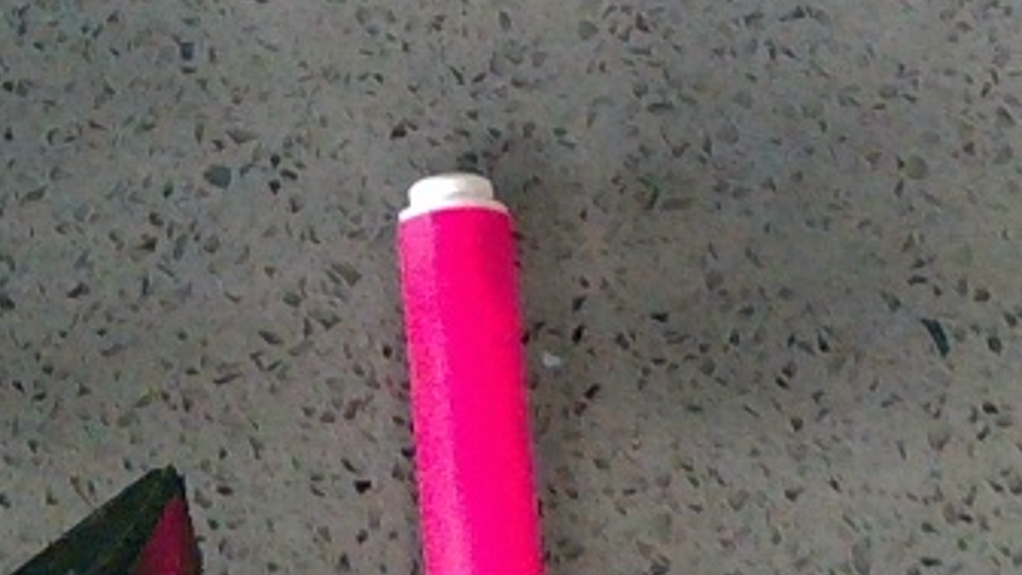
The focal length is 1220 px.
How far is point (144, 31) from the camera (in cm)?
17.9
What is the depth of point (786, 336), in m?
0.172
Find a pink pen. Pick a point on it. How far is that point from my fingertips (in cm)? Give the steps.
Where the fingertips would meet: pixel (671, 512), depth ≈ 10.0 cm
Pink pen: pixel (457, 232), depth ≈ 16.1 cm
Forward = object depth - fingertip depth = 16.1 - 10.0 = 6.1 cm
Right of the fingertips ≈ -2.4 cm
Down from the fingertips ≈ -2.3 cm
Distance = sqrt(forward^2 + right^2 + down^2) = sqrt(6.1^2 + (-2.4)^2 + (-2.3)^2) = 6.9 cm
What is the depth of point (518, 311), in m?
0.166
